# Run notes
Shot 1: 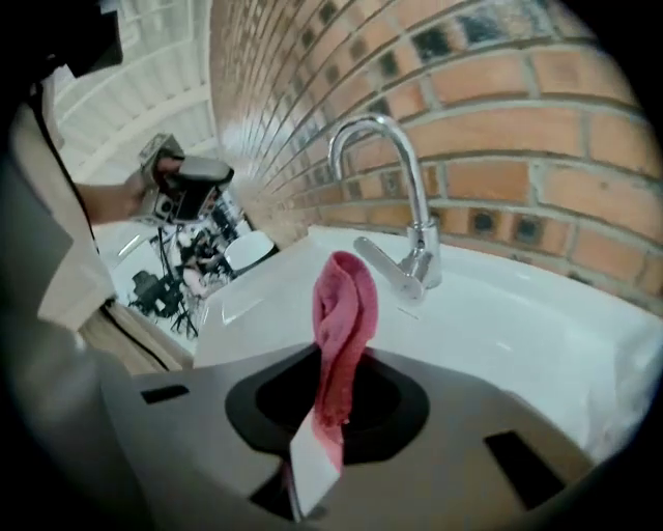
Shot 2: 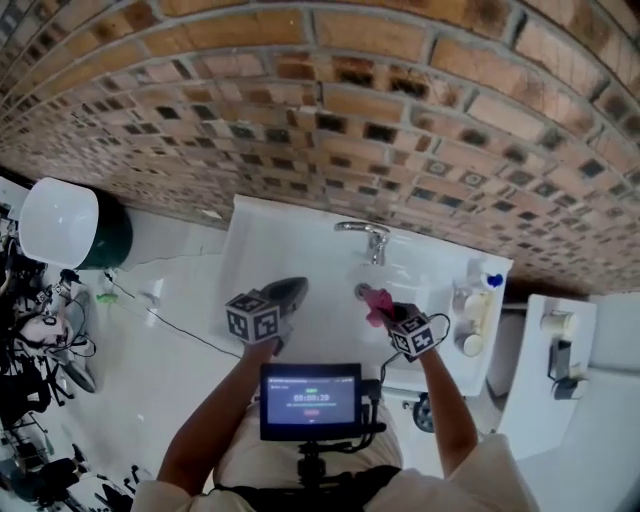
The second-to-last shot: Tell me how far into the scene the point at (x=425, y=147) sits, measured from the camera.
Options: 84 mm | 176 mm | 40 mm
176 mm

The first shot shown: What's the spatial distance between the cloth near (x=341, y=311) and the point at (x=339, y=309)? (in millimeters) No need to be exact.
2 mm

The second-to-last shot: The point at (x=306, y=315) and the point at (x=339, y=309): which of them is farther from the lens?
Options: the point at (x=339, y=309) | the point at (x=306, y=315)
the point at (x=306, y=315)

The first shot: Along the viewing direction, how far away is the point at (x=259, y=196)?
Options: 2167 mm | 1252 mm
1252 mm

